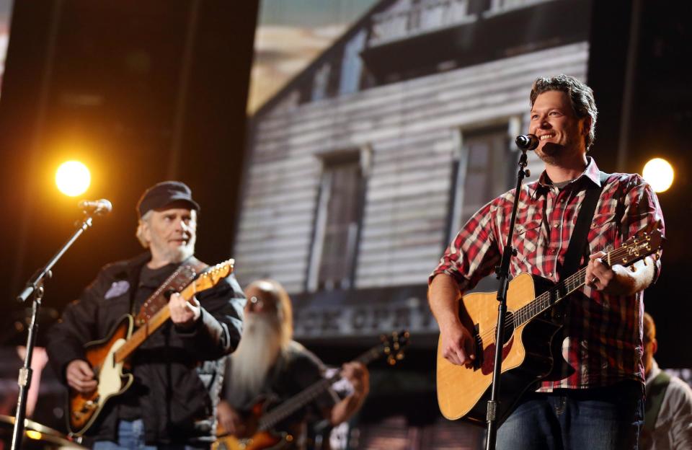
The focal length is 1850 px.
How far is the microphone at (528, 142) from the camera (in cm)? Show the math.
Edges: (515, 142), (539, 142)
Physical span across the view ≈ 8.1 cm
Span in the image = 539 − 515 = 24 px
Depth = focal length × physical span ÷ span in the image = 1850 × 8.1 ÷ 24 = 624.4 cm
